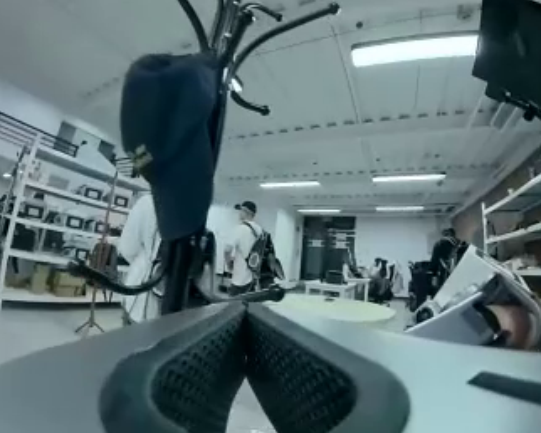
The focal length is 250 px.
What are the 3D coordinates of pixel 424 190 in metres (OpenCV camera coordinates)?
(3.219, -0.471, 4.959)

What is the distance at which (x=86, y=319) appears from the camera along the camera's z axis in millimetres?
2410

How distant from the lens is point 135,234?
48.29 inches

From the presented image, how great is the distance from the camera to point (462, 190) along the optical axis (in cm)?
488.2

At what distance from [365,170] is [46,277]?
541.6cm

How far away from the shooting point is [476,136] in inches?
122.86

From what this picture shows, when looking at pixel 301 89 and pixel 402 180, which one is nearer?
pixel 301 89

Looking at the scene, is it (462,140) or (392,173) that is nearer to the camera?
(462,140)

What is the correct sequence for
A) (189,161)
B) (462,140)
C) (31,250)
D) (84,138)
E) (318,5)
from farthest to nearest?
(84,138), (462,140), (31,250), (318,5), (189,161)

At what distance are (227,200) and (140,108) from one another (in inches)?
178.45

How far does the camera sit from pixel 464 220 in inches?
198.35

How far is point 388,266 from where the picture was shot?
5267mm

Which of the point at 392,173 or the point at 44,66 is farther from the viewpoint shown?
the point at 392,173

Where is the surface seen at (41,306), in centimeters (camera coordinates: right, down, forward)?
(-267.4, 118.3, 230.6)

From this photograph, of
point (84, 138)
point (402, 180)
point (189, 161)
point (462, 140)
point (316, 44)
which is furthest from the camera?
point (84, 138)

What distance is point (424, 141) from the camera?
348.3 cm

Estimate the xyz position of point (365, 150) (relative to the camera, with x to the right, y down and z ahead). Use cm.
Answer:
(158.0, -106.1, 400.6)

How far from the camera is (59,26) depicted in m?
1.493

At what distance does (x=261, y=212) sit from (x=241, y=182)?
0.715 meters

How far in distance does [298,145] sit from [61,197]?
11.179 feet

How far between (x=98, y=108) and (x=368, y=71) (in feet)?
11.687

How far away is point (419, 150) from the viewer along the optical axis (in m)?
3.801

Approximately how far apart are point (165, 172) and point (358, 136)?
3.409m
